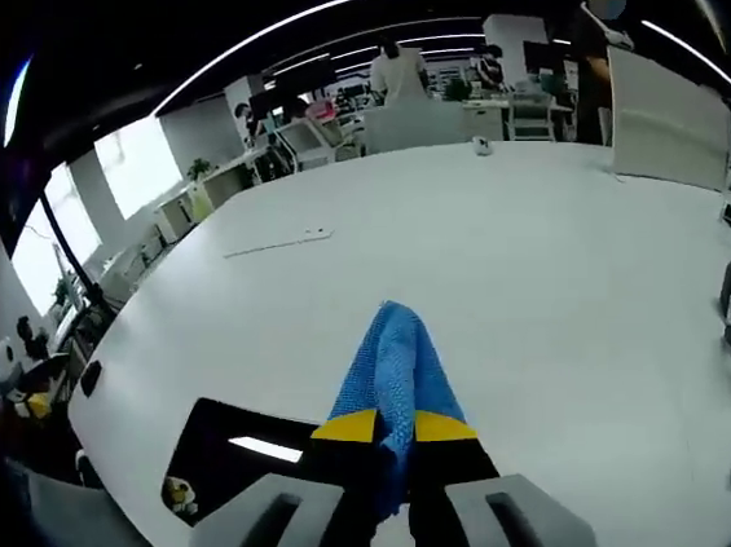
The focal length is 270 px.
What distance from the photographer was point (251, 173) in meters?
3.905

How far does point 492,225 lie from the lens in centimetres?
40.0

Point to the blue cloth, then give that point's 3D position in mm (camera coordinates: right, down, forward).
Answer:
(396, 357), at (12, 33, 102)

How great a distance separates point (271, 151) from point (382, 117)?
9.627 feet

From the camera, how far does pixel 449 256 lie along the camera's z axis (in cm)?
36.7

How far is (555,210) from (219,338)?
601mm

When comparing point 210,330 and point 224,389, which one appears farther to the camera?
point 210,330

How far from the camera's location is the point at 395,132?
1.126m

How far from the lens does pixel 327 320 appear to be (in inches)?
13.05

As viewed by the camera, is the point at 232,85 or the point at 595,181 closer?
the point at 595,181

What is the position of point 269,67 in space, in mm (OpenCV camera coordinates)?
(-1961, -4155, 4072)

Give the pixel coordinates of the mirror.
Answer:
[254,457]

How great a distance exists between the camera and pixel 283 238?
1.855 feet

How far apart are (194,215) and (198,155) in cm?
155.0

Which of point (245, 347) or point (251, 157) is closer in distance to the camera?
point (245, 347)

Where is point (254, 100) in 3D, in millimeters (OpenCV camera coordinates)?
(-1484, -2305, 2854)

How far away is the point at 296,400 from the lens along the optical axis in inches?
9.82

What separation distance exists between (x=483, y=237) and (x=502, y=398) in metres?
0.257

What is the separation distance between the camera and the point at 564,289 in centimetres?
26.2
